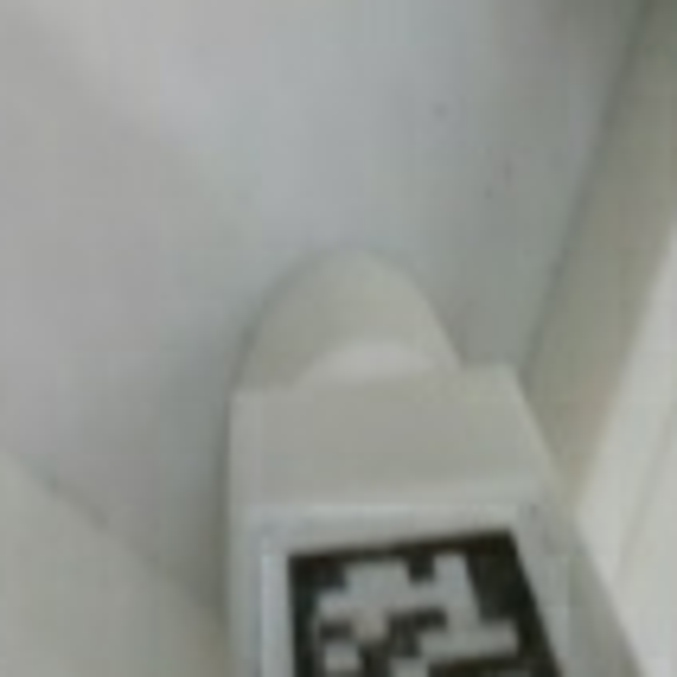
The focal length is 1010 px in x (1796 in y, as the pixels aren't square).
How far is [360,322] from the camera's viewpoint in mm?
122

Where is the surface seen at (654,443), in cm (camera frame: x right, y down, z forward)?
(3.6, 0.7, 11.5)

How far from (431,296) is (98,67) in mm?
46

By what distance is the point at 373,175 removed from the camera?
133 mm

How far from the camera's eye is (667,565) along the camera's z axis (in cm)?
11.7

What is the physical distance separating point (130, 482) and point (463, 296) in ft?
0.153

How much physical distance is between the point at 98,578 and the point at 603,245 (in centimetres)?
6.8

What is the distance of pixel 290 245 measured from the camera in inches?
5.24

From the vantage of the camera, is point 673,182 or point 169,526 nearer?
point 673,182

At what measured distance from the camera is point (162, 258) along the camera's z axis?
13.2cm

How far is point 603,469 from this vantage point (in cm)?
11.4

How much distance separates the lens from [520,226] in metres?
0.136

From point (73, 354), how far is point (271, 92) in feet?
0.105

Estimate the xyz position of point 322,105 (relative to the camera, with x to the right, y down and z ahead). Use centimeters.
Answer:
(-0.2, -1.7, 13.1)

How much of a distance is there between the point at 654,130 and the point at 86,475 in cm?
7.7

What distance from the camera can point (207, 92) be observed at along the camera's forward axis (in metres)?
0.129

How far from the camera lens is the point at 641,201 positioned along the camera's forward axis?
119mm

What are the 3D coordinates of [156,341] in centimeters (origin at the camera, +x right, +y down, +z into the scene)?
(-2.4, 0.0, 13.3)

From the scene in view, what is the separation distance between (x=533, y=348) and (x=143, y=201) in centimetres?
5.3

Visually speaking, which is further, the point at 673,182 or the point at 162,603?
the point at 162,603
